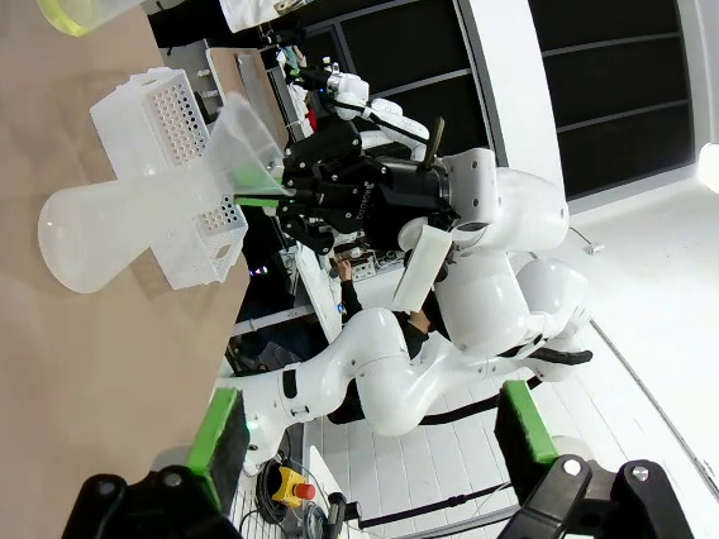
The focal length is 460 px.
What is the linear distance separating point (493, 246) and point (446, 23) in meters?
4.172

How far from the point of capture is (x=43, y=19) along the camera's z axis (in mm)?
376

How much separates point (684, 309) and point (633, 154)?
2.389 m

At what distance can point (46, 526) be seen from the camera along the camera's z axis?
0.777ft

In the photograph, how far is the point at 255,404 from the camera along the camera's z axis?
0.810m

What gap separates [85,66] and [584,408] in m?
2.780

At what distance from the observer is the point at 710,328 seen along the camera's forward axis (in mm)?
2347

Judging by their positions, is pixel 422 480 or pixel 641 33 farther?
pixel 641 33

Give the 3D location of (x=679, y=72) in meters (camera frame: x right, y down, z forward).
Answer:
(3.466, -2.155, 3.789)

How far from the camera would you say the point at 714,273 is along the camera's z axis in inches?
107.79

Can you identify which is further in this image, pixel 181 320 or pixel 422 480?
pixel 422 480

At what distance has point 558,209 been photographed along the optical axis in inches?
17.76

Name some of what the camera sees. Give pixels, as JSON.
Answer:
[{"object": "clear funnel", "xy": [244, 147]}]

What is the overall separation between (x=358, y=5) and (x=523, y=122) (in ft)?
6.338

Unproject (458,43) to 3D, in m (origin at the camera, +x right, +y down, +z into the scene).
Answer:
(0.940, -2.166, 3.950)

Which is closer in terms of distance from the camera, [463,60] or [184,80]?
[184,80]

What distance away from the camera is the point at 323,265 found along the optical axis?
237.5 centimetres

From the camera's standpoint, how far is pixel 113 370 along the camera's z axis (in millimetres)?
398
